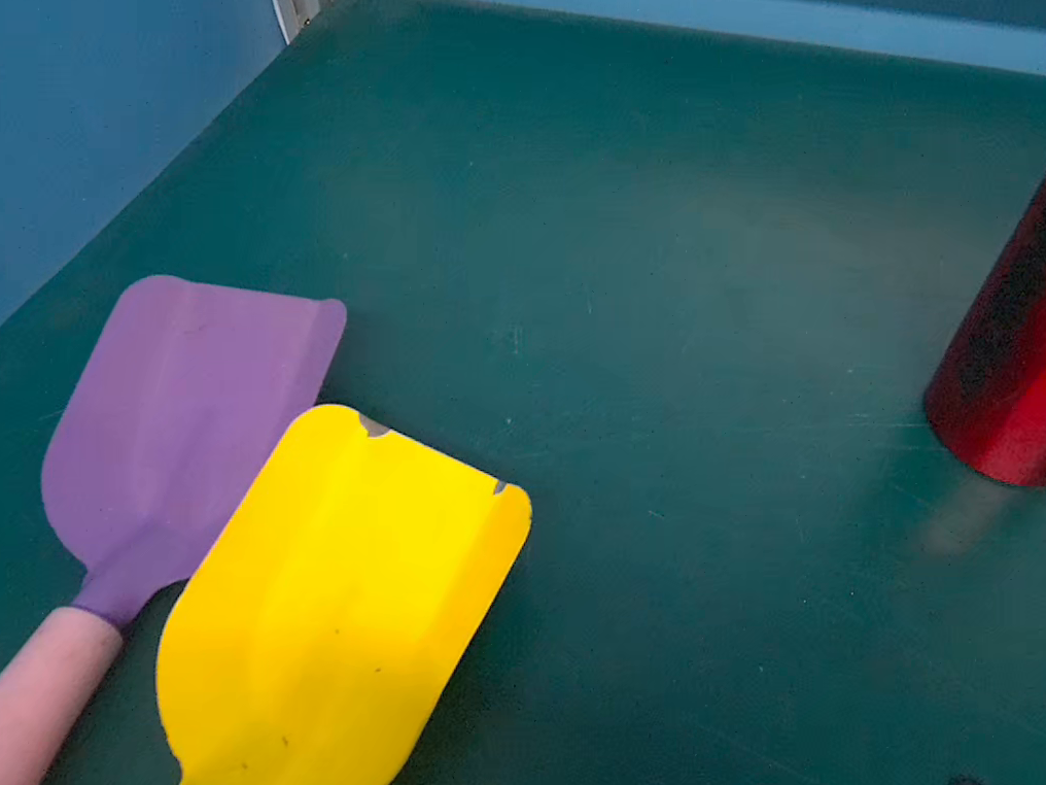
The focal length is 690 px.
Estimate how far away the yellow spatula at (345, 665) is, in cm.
15.4
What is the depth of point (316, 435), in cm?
16.8
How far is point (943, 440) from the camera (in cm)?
21.6
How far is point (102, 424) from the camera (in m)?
0.188
